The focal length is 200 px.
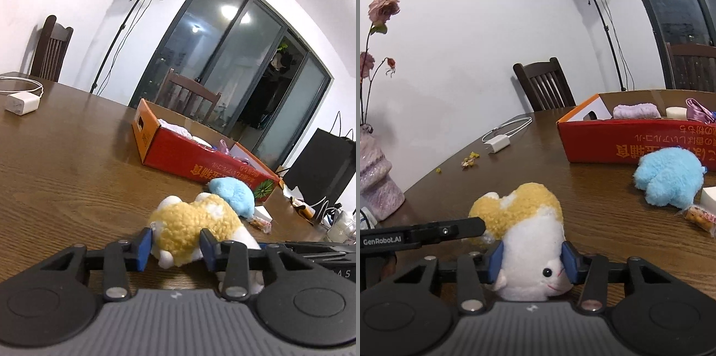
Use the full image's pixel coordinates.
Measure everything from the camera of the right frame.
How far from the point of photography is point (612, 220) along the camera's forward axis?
0.20 meters

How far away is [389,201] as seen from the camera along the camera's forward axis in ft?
1.33

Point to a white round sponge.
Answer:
(676, 112)

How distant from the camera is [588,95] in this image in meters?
1.49

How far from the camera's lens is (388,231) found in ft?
0.39

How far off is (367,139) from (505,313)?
51.8 centimetres

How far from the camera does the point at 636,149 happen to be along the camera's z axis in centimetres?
24.9

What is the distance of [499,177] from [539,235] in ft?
0.82

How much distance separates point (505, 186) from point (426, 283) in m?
0.27

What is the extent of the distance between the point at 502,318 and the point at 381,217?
52.5cm

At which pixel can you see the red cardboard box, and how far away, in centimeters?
(642, 148), 24.3 centimeters

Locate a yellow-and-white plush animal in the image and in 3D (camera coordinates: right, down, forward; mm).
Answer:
(521, 208), at (-12, 23, 151)

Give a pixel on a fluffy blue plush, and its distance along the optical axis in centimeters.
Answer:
(666, 178), 17.7 centimeters

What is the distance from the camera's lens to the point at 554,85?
103.8 centimetres

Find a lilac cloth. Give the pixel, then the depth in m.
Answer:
(635, 111), 0.358 m

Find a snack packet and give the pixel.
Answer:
(702, 221)

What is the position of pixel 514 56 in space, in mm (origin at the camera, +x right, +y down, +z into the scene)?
(-108, -587, 853)

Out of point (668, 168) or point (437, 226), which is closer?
point (437, 226)

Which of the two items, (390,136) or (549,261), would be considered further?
(390,136)

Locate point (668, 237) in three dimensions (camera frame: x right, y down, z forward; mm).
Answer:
(118, 51, 151)

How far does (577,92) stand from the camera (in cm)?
134.3

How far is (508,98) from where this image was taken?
849 mm

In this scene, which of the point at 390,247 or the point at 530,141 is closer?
the point at 390,247
